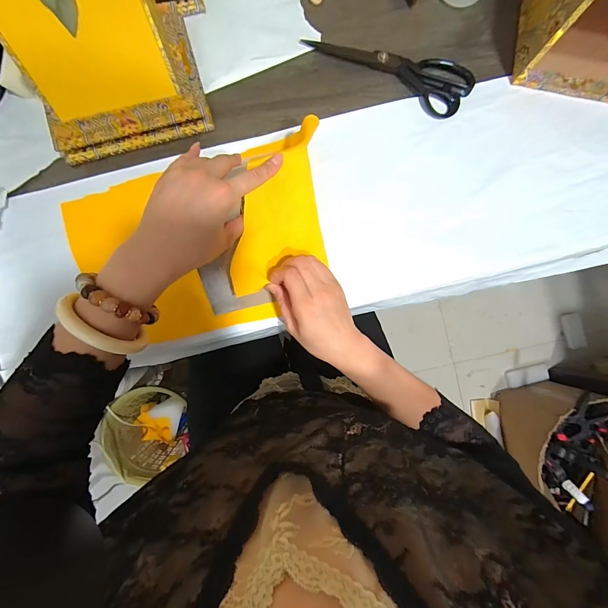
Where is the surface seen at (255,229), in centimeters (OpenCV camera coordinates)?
(-5.5, -8.3, 33.6)

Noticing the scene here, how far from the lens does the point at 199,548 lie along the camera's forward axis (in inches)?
7.90

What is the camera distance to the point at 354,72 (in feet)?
1.413

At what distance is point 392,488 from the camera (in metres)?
0.222

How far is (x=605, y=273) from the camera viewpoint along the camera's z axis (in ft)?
3.779

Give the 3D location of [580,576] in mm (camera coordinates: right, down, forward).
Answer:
(160, 157, 173)

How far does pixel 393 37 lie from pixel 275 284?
0.411 metres

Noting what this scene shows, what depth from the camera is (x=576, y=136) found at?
44.8cm

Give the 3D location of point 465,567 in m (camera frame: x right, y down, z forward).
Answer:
(0.098, 0.160, 0.182)

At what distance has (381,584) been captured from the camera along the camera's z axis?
0.171m

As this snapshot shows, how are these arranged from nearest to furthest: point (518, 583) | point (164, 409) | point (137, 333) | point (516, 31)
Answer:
point (518, 583) → point (137, 333) → point (516, 31) → point (164, 409)

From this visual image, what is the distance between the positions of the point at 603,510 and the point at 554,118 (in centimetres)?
99.0

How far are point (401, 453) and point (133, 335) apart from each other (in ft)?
0.878

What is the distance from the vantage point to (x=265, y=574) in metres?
0.177

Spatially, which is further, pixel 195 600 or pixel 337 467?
pixel 337 467

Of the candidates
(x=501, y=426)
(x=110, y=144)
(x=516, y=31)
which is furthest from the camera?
(x=501, y=426)

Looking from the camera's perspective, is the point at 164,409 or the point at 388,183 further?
the point at 164,409

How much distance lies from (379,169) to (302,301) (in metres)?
0.280

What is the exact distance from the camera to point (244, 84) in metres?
0.424

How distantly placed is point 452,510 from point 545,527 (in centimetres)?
5.3

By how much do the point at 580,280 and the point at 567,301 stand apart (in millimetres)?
101

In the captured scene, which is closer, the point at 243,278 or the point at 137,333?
the point at 137,333

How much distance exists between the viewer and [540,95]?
432 mm
